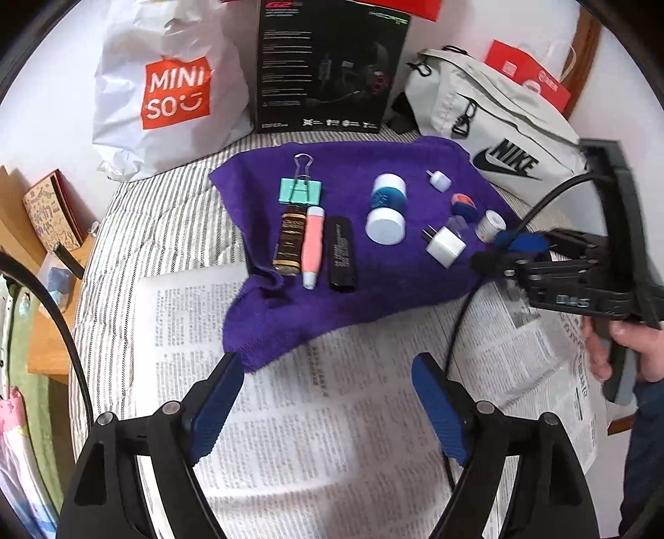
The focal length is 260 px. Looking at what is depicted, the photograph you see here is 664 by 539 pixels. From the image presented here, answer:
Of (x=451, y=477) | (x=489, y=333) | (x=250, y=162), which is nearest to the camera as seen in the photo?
(x=451, y=477)

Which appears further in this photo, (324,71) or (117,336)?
(324,71)

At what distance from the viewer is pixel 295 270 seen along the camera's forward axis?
21.0 centimetres

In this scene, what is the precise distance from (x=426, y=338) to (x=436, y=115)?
1.139 feet

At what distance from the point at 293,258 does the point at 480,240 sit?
227mm

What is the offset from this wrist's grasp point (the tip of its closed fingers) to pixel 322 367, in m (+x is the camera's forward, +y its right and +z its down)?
(0.056, -0.004, 0.025)

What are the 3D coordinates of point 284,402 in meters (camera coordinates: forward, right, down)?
(0.169, -0.031, 0.082)

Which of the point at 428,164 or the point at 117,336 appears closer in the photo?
the point at 117,336

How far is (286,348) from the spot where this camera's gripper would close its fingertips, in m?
0.063

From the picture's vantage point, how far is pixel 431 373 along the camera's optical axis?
0.299 feet

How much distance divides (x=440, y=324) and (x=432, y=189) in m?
0.194

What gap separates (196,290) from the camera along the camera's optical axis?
20.1 centimetres

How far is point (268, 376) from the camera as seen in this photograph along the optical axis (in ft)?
0.583

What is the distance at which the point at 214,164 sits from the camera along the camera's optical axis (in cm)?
29.5

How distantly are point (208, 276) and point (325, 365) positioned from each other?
0.416 ft

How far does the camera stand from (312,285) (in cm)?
20.7

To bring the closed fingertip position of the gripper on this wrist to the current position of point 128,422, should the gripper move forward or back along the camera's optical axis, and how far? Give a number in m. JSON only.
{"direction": "back", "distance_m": 0.071}

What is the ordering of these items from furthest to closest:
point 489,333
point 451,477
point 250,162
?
1. point 250,162
2. point 489,333
3. point 451,477

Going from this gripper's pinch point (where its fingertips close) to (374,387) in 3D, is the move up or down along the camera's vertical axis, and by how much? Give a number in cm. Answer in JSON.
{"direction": "down", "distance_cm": 4.1}

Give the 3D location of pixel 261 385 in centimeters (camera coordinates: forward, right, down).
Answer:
(17.4, -4.9, 7.2)

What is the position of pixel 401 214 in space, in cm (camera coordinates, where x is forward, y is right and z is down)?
(23.3, 7.1, -7.1)

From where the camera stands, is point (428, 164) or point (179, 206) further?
point (428, 164)

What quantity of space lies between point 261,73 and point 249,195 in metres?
0.205

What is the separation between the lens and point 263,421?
0.523 feet

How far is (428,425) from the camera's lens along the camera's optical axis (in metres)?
0.166

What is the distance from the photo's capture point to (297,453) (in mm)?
150

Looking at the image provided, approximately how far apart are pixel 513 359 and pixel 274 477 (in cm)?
24.1
